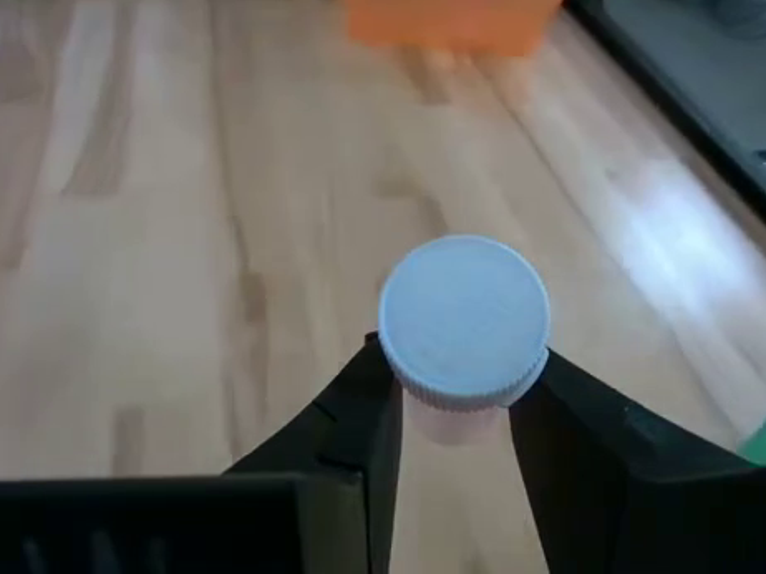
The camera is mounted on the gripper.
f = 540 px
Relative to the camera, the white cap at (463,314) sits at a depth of 3 inches.
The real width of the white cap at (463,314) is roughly 1 inch.
